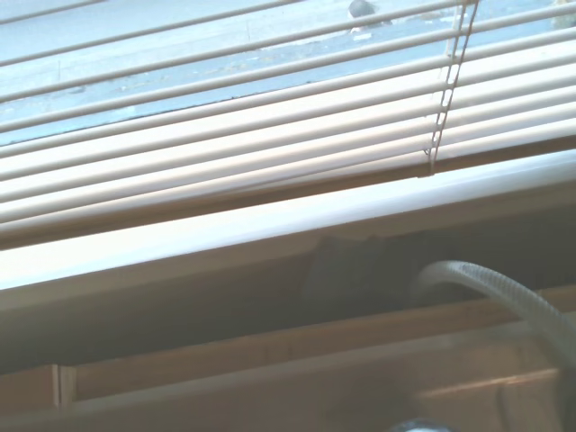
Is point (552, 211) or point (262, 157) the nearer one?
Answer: point (262, 157)
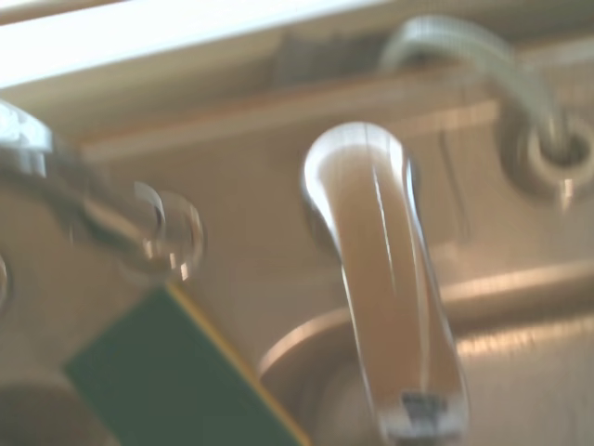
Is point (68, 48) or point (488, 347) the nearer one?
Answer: point (68, 48)
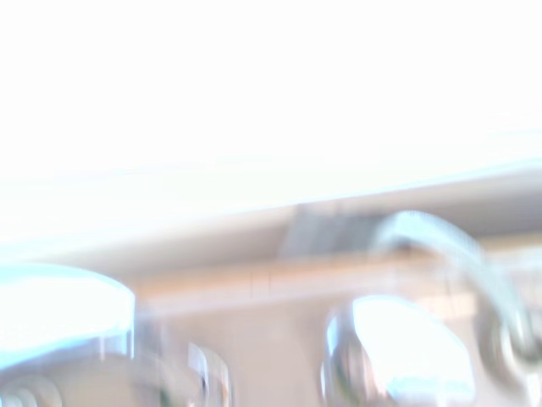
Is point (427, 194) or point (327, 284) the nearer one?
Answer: point (327, 284)
